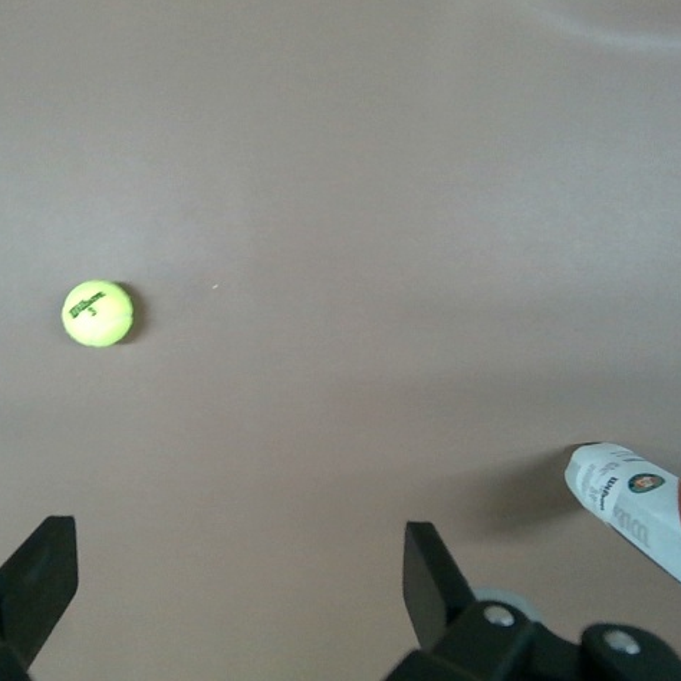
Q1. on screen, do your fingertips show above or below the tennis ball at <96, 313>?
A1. below

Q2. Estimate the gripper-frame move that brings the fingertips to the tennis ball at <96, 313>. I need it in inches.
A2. left 6.6 inches; up 2.2 inches; forward 15.6 inches

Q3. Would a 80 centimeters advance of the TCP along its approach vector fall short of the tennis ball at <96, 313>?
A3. no

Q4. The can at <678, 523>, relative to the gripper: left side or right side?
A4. right

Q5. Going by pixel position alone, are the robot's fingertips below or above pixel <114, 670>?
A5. above

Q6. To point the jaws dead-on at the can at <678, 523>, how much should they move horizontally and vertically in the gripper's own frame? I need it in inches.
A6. right 12.8 inches; down 4.0 inches

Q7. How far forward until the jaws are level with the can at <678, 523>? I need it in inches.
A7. ~10.2 inches

